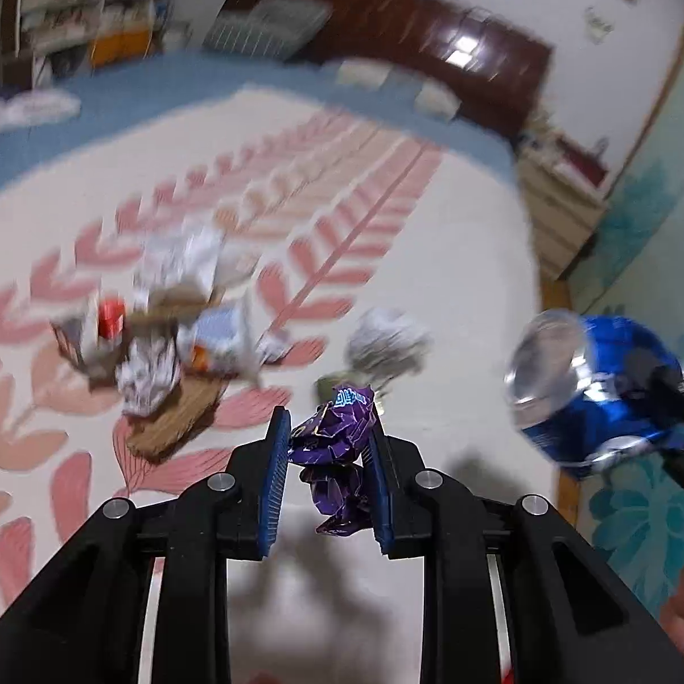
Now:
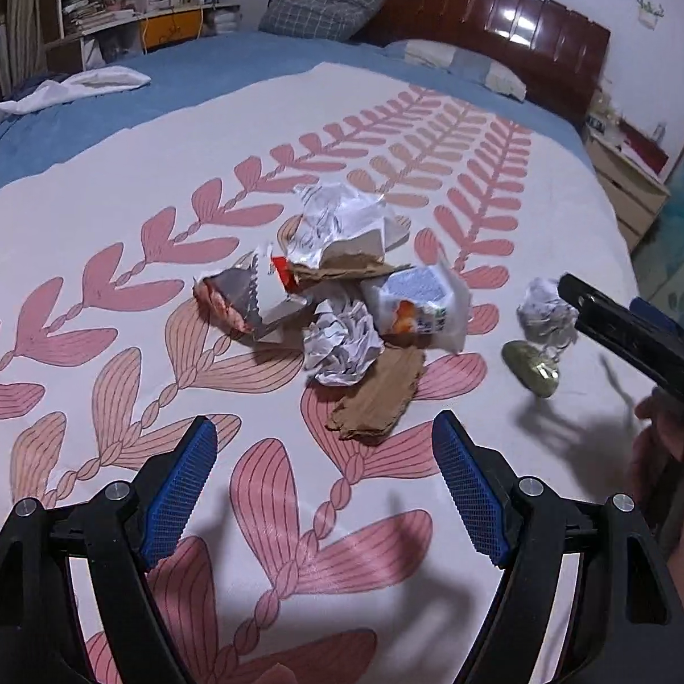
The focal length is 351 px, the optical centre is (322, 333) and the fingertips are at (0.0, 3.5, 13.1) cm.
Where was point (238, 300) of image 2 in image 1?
[75, 339]
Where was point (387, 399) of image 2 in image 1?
[172, 427]
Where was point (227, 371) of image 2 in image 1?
[69, 397]
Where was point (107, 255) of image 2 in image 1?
[3, 292]
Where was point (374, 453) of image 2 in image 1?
[154, 470]
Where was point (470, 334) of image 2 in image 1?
[285, 367]
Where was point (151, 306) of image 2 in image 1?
[27, 340]
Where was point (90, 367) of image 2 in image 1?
out of view
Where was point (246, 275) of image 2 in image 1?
[80, 318]
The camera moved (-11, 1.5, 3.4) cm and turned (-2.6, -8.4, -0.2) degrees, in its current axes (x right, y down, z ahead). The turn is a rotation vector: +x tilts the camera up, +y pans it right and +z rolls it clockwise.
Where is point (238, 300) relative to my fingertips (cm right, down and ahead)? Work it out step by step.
Match in image 1: (75, 339)
Lens distortion: too large to triangulate
Estimated depth ≈ 22.2 cm
Right of the camera ≈ -5.5 cm
Down from the camera ≈ -2.2 cm
From the fingertips = (right, down, depth) - fingertips = (-5.5, -2.2, 22.2) - (0.0, 3.5, 13.1) = (-5.5, -5.7, 9.1) cm
Between the fingers? no
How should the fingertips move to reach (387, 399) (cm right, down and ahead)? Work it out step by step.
Match in image 1: (172, 427)
Lens distortion: too large to triangulate
Estimated depth ≈ 20.6 cm
Right of the camera ≈ 3.9 cm
Down from the camera ≈ 4.0 cm
From the fingertips = (right, down, depth) - fingertips = (3.9, 4.0, 20.6) - (0.0, 3.5, 13.1) = (3.9, 0.5, 7.5) cm
Between the fingers? no
